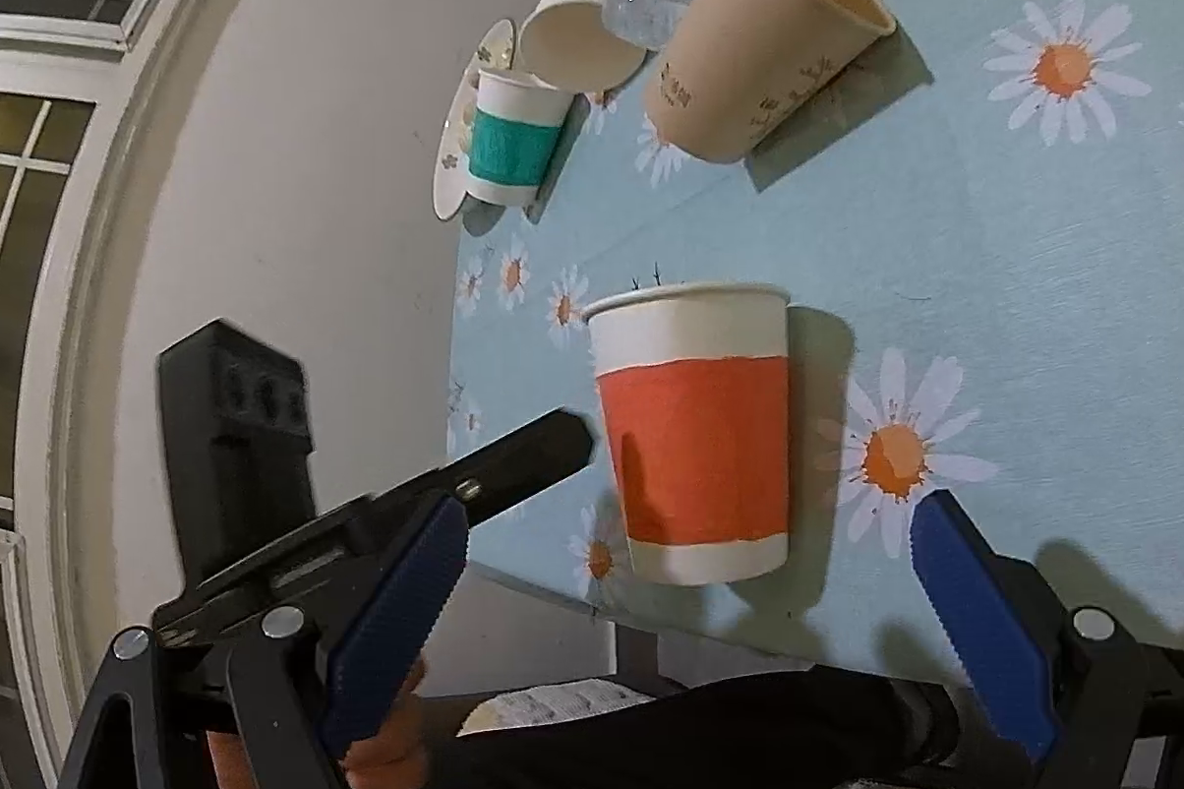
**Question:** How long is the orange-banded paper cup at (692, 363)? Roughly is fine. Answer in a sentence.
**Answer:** At full length, the orange-banded paper cup at (692, 363) measures close to 0.09 metres.

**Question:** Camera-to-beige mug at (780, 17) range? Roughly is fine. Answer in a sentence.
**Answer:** The picture puts the beige mug at (780, 17) at a depth of 0.17 metres.

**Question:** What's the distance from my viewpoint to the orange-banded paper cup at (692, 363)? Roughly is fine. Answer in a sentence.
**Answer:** The depth at the orange-banded paper cup at (692, 363) is 0.18 metres.

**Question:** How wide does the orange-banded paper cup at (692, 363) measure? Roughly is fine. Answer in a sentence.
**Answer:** For the orange-banded paper cup at (692, 363), the width is 0.06 metres.

